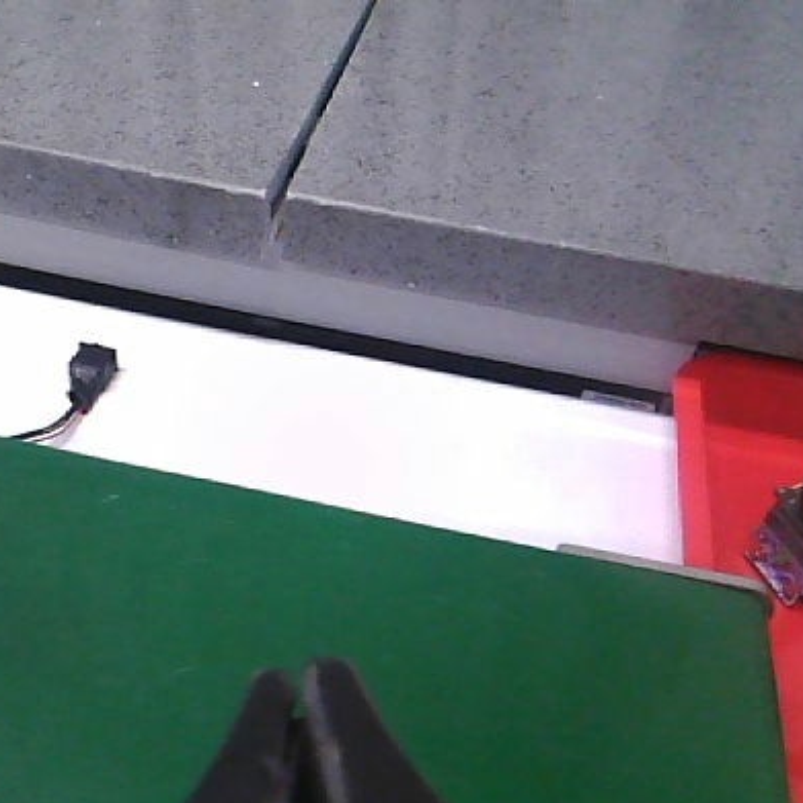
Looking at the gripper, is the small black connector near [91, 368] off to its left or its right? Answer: left
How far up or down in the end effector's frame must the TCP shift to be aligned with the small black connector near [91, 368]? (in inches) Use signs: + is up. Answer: -2.4
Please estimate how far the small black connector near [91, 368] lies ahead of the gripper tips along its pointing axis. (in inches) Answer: 15.8
